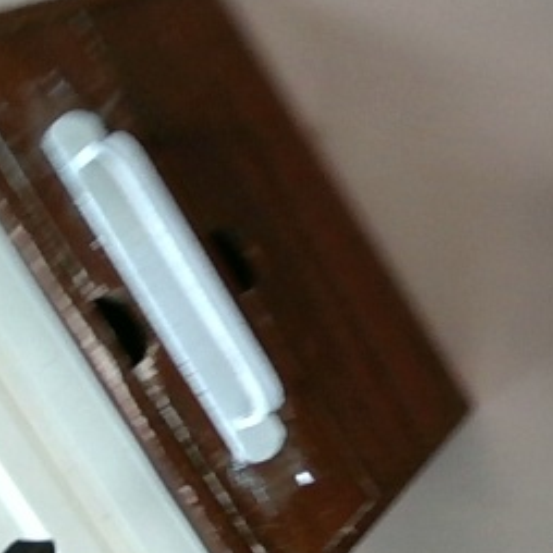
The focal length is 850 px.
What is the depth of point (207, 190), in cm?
49.4
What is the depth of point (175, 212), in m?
0.474
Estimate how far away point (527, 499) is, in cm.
59.9
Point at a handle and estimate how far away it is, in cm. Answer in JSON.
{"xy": [168, 288], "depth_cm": 44.1}
